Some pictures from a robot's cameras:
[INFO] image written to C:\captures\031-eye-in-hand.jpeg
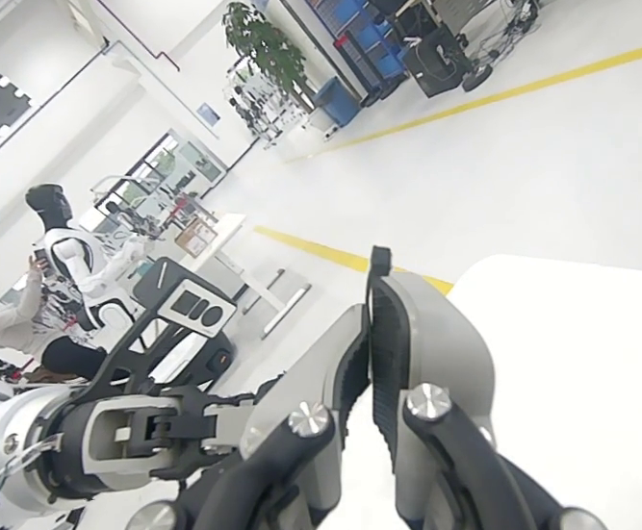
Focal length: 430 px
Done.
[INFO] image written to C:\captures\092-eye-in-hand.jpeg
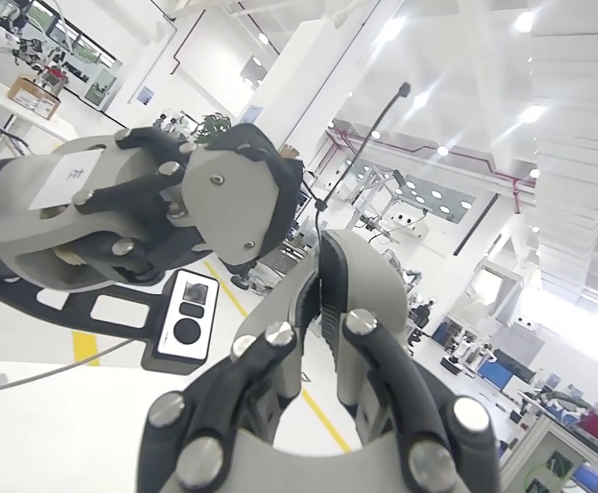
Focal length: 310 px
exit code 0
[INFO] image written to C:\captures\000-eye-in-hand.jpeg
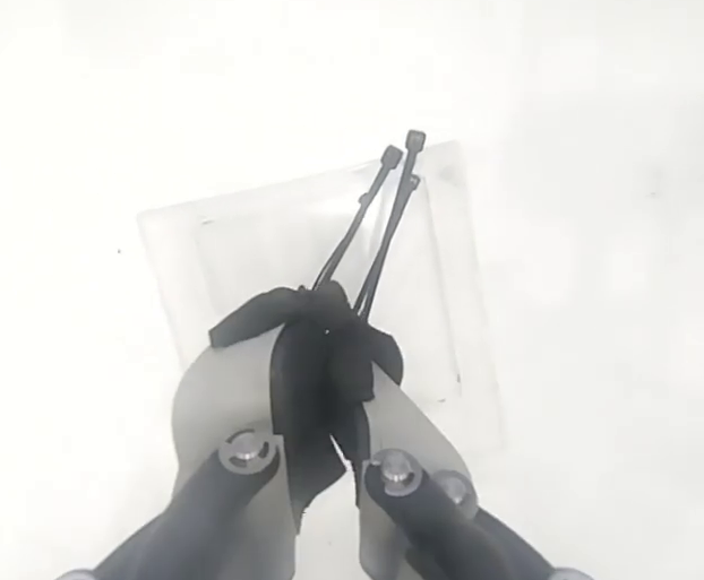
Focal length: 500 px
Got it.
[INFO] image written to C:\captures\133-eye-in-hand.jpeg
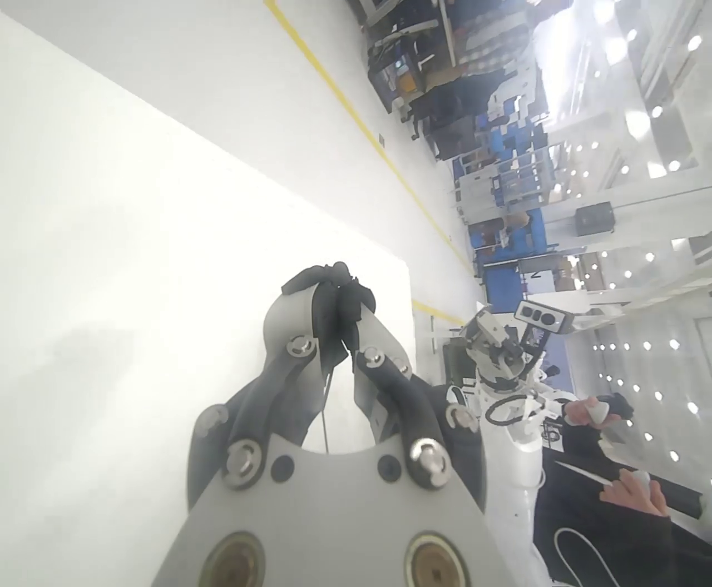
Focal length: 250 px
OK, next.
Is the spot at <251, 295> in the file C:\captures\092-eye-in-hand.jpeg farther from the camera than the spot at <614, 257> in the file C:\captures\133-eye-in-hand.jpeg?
No

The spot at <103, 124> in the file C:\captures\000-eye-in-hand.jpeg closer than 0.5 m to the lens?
Yes

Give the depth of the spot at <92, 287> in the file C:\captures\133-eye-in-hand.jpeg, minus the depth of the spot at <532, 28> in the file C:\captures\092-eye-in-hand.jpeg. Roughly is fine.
-6.7 m

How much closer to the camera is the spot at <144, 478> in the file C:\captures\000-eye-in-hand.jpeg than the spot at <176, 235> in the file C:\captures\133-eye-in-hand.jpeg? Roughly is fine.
0.1 m

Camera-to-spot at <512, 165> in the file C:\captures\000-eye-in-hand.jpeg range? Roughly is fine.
0.2 m

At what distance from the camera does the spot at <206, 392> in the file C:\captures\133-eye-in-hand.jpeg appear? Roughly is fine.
0.3 m

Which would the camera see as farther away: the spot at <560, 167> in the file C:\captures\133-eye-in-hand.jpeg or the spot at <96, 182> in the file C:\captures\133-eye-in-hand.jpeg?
The spot at <560, 167> in the file C:\captures\133-eye-in-hand.jpeg

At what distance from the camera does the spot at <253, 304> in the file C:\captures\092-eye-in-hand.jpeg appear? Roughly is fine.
3.6 m

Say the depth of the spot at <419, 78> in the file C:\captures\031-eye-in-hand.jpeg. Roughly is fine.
4.0 m

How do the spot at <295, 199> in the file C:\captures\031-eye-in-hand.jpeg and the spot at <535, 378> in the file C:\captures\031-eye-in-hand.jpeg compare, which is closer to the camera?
The spot at <535, 378> in the file C:\captures\031-eye-in-hand.jpeg

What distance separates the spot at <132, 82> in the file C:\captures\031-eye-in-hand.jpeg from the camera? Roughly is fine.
7.1 m

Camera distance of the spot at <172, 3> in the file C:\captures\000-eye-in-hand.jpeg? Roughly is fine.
0.2 m

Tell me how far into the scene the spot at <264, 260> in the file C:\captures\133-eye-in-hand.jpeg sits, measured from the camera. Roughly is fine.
0.4 m

